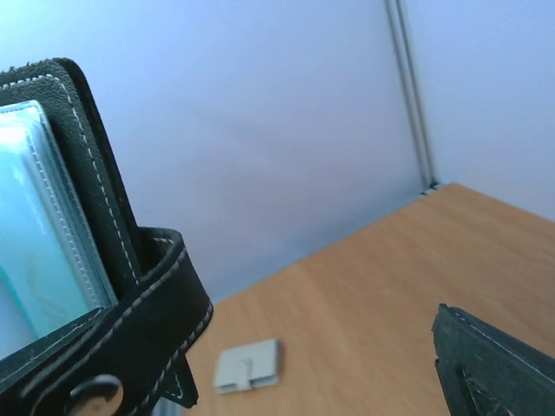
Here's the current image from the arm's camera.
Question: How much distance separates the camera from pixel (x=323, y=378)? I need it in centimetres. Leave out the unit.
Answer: 49.4

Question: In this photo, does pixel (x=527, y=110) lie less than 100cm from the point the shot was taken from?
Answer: Yes.

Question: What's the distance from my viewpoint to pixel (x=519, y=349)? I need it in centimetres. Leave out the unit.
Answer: 6.6

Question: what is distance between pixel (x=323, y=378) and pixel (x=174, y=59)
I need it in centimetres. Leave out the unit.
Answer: 59.1

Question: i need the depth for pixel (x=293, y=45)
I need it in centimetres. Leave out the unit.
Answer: 66.6

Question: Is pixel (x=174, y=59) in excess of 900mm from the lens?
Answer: No.

